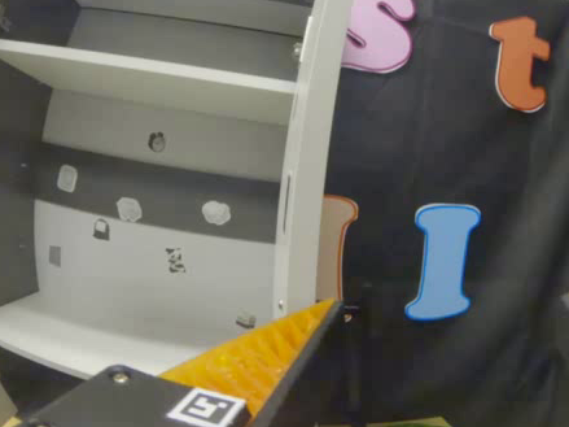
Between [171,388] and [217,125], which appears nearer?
[171,388]

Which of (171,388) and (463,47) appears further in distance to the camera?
(463,47)

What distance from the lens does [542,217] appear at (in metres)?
0.802

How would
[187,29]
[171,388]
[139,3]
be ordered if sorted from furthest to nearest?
[187,29] > [139,3] > [171,388]

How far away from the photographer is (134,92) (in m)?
0.617

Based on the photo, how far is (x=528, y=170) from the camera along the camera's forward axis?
2.659 feet

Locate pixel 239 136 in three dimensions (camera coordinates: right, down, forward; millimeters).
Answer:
(-86, -151, 751)

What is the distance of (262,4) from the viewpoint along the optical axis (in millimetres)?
545

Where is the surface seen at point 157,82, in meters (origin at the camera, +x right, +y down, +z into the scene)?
(-0.179, -0.178, 0.513)

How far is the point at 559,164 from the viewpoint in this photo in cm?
79.1

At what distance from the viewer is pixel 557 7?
787 millimetres

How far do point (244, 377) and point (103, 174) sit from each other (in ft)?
2.369

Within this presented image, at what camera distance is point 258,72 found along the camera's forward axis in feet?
2.359

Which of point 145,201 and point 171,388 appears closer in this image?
point 171,388

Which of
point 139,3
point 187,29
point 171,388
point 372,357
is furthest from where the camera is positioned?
point 372,357

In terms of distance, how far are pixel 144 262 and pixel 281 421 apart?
2.377ft

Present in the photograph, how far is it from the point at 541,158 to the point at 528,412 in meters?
0.782

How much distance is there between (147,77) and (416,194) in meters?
0.569

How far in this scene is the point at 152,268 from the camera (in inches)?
30.33

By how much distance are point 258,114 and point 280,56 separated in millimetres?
165

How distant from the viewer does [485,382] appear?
865 mm

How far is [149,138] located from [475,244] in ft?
2.311

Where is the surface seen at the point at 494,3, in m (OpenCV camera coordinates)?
(0.473, -0.568, 0.775)
